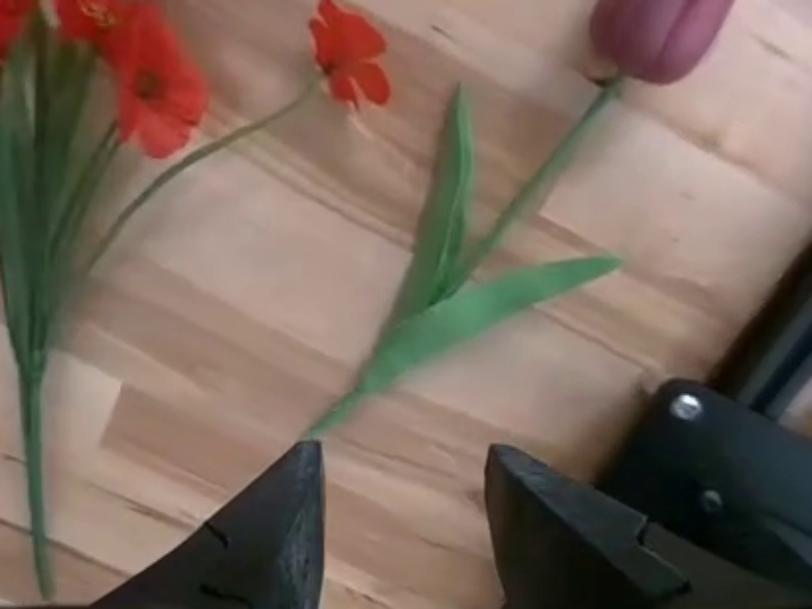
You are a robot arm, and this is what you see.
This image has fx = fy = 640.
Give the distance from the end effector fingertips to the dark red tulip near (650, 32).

Roughly 15.0 centimetres.

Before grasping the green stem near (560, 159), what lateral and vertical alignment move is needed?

6.0 centimetres to the right and 4.2 centimetres up should do it.

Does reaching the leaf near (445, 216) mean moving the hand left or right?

The answer is right.

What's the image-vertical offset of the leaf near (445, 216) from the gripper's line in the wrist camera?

Target offset 2.3 centimetres up.

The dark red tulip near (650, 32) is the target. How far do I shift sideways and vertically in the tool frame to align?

To line the gripper up with the dark red tulip near (650, 32) in its own frame, it should move 7.3 centimetres to the right and 7.8 centimetres up.

